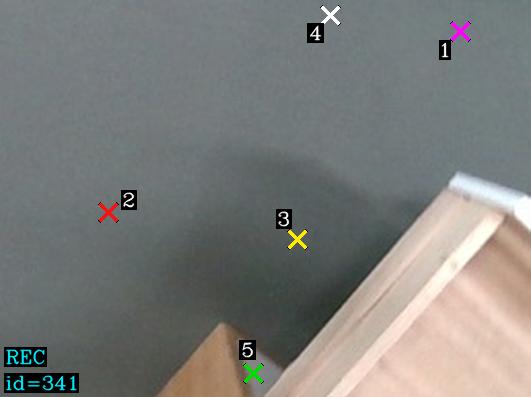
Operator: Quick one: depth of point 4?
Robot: 56.0 cm
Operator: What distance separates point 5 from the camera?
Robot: 53.7 cm
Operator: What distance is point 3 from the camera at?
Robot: 59.3 cm
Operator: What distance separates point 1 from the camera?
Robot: 57.5 cm
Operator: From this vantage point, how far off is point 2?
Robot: 56.9 cm
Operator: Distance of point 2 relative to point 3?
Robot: 13.9 cm
